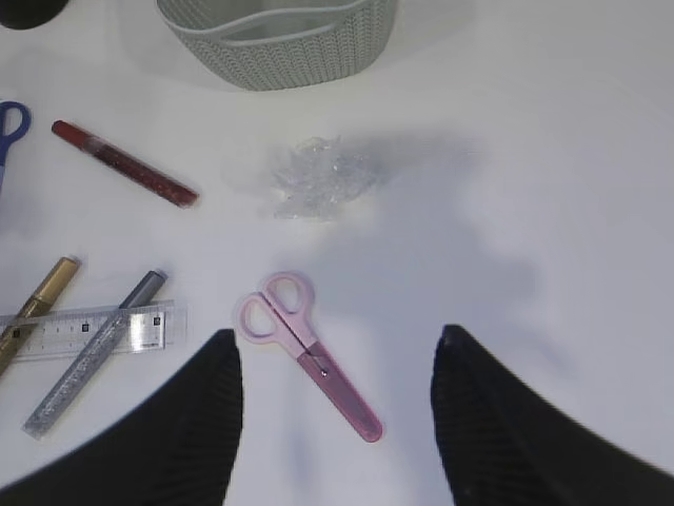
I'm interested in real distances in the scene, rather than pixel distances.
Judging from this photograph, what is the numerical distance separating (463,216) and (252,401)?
18.5 centimetres

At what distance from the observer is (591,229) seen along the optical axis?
336mm

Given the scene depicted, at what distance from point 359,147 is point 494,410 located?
0.996ft

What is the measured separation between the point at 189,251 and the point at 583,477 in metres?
0.334

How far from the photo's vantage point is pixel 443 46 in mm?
384

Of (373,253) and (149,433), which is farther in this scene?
(373,253)

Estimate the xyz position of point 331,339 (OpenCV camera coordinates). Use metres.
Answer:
(-0.005, 0.070, 0.340)

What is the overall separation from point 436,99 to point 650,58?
0.485 ft

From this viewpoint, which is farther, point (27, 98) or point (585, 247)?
point (27, 98)

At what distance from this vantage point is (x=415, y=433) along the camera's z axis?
31.9 cm

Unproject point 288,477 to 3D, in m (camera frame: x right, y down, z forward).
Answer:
(-0.032, 0.151, 0.322)

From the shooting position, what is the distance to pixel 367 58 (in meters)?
0.368

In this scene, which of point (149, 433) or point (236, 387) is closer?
point (149, 433)

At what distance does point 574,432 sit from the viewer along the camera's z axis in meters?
0.076

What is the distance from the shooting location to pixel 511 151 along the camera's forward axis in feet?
1.170

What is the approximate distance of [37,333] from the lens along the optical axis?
1.169 ft

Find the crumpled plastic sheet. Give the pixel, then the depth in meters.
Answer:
[317,179], 0.369 meters

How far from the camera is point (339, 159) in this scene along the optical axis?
37.1cm

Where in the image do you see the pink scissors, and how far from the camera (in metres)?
(305, 354), 0.335 metres
